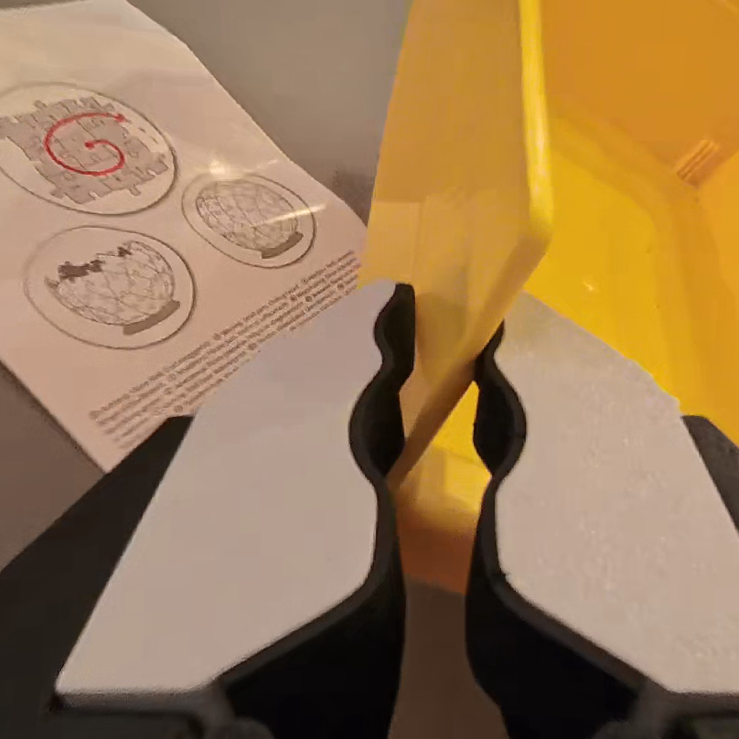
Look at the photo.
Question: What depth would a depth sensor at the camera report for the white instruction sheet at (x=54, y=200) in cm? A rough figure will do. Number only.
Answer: 26

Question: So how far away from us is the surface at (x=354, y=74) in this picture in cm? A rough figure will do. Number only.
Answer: 38

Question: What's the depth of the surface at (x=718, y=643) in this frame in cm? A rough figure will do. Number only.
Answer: 6

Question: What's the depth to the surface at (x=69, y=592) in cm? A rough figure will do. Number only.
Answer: 8

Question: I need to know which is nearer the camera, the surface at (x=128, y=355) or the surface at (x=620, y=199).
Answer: surface at (x=128, y=355)

